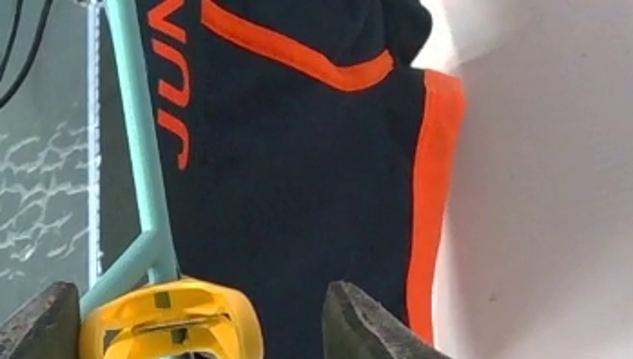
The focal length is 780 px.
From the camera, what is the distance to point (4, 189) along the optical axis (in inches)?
21.77

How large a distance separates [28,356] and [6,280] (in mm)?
452

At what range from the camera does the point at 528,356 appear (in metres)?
0.337

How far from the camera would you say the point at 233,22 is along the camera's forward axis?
0.215 meters

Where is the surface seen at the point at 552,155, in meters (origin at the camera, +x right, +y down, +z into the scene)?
(0.103, -0.010, 0.364)

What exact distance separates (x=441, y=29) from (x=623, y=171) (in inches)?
4.77

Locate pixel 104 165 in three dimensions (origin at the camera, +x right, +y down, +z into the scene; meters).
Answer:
(-0.141, -0.009, 0.506)

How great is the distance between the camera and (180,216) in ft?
0.600

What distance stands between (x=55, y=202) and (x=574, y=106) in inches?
13.10

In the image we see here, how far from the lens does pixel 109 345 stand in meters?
0.132

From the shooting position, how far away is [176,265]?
0.176m

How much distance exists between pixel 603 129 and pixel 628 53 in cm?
3.7

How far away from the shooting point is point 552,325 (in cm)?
33.7

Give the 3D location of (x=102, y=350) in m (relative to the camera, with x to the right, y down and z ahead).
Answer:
(-0.036, 0.029, 0.128)

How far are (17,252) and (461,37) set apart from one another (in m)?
0.323

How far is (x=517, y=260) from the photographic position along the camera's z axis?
1.163 feet

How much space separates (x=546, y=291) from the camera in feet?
1.126
